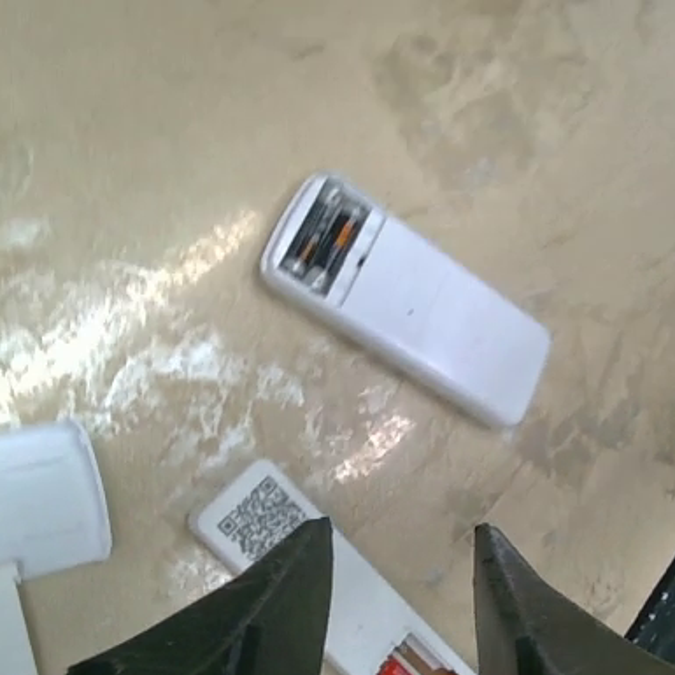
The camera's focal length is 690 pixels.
Query: How far forward is the small white cover at <35, 477>, measured from the fingertips along where the gripper points (cm)? Digits only.
Result: 5.7
Query: What's the distance from my viewpoint to the slim white plastic remote control at <341, 258> (cm)? Digits only.
Result: 27.4
Query: Which side of the fingers is the small white cover at <35, 477> on, and how far over (cm)? Digits only. Positive means right.
Result: -12.5
